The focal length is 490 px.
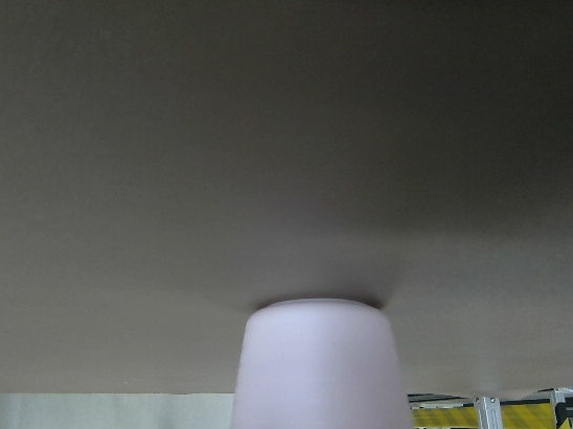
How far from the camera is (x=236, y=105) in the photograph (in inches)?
2.75

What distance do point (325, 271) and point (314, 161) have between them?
0.071 meters

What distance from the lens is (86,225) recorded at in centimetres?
11.1

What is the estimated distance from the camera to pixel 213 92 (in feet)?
0.220

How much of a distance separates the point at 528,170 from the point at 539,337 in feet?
0.764

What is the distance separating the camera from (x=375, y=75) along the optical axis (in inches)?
2.56

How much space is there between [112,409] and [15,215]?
1346 mm

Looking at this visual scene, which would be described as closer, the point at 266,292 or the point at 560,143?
the point at 560,143

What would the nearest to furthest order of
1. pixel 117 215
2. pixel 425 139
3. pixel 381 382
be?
pixel 425 139
pixel 117 215
pixel 381 382

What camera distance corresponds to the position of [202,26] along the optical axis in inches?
2.20

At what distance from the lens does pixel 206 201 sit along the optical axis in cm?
10.0

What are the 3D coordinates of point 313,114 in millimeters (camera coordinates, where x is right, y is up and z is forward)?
(4, 15, 72)

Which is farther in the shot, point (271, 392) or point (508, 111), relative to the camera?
point (271, 392)

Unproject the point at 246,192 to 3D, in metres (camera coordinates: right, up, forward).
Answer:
(-0.008, 0.004, 0.097)

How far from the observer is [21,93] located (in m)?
0.066

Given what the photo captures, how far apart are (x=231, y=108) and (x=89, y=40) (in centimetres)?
2.1

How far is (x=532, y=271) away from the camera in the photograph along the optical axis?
0.155 metres
